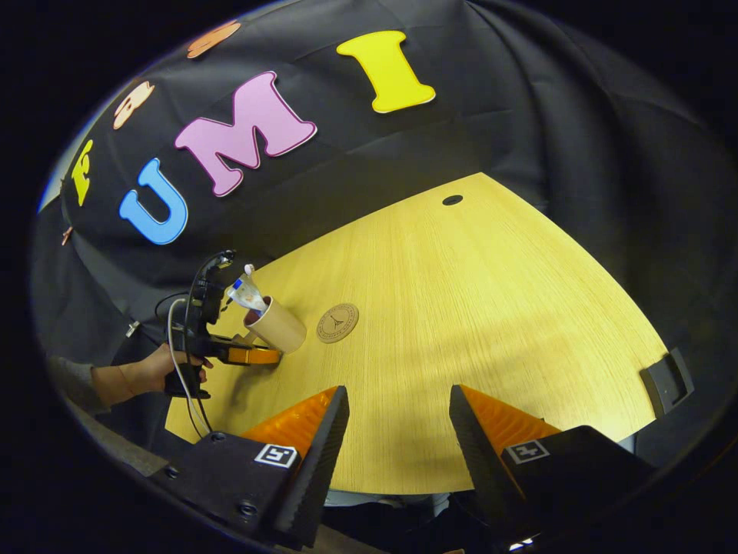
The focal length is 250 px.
Input: how far away is the surface at (257, 228) from the camera in this shot
[A] 16.9 cm [B] 35.5 cm [C] 8.0 cm [D] 74.4 cm
Output: [D]
Input: What's the depth of the surface at (264, 141) in this frame?
[A] 162.9 cm [B] 76.4 cm [C] 111.6 cm [D] 52.3 cm
Output: [D]
Input: How much distance separates the camera from the surface at (202, 235)?
[A] 45.6 cm [B] 28.4 cm [C] 73.3 cm
Output: [C]
